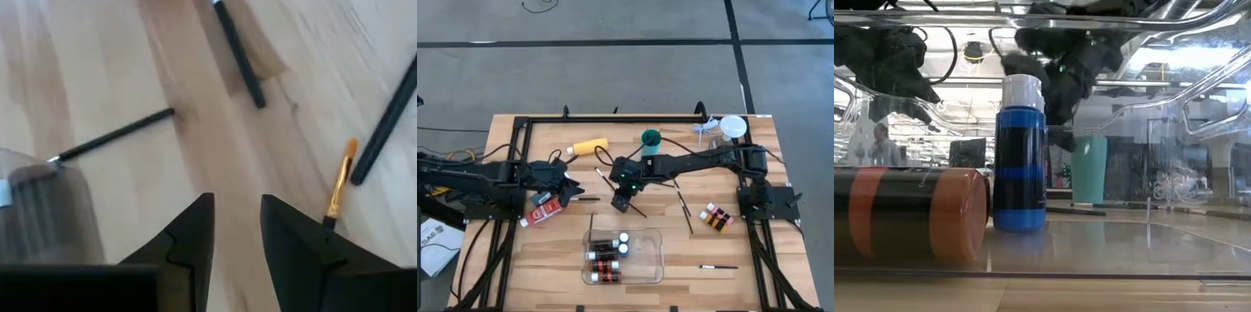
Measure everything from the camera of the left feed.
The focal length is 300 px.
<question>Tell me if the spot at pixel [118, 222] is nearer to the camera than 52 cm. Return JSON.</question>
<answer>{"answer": true}</answer>
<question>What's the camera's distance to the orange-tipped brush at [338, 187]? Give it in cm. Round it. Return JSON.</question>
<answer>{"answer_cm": 16}</answer>
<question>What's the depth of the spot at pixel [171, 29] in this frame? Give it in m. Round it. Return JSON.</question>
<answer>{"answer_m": 0.22}</answer>
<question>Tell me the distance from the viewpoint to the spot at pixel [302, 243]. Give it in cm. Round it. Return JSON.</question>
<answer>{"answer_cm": 7}</answer>
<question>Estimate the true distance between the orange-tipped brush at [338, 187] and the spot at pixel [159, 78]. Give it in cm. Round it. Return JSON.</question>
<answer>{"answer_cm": 14}</answer>
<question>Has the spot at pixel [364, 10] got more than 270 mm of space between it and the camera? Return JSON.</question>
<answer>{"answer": false}</answer>
